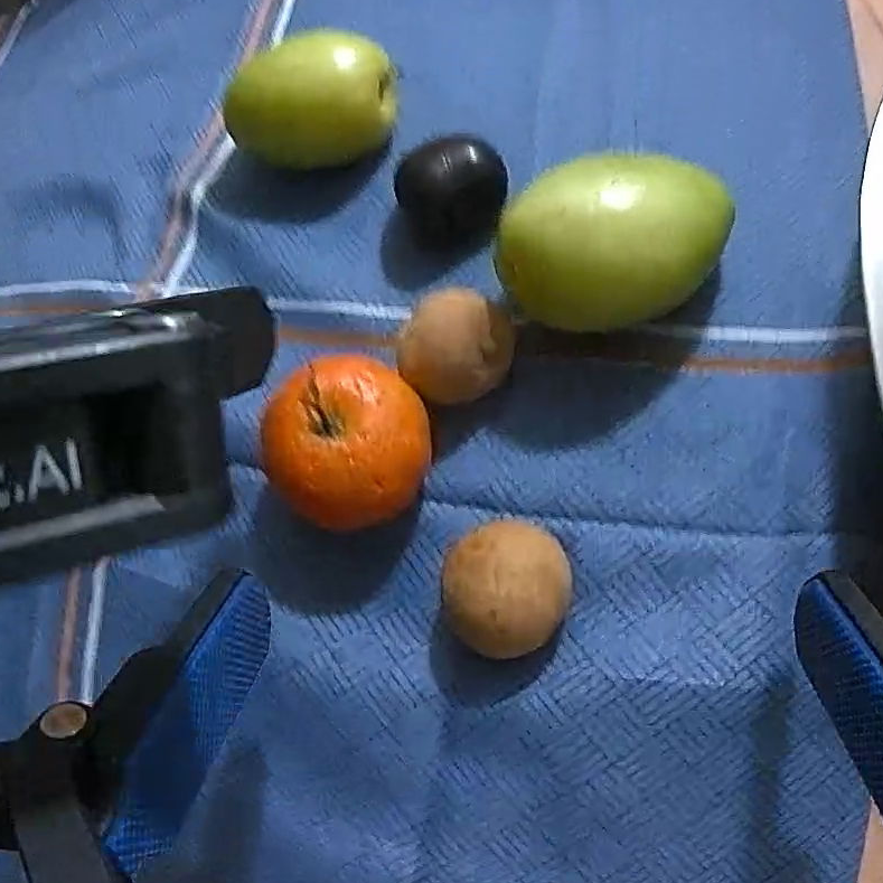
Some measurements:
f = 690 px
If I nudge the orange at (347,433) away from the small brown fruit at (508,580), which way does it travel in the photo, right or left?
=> left
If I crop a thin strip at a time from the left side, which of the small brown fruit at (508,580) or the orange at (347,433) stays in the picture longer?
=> the small brown fruit
